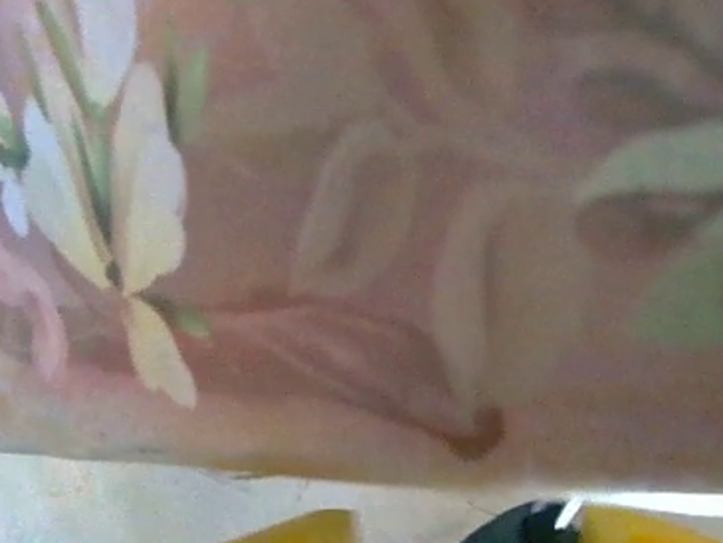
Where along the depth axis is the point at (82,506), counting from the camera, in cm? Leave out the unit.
36.9

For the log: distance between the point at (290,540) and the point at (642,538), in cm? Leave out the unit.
3.7

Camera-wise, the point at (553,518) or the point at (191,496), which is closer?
point at (553,518)

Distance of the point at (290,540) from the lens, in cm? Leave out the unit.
8.3

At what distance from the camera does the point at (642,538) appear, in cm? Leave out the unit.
7.8

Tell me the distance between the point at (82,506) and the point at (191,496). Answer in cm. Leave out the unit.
11.6

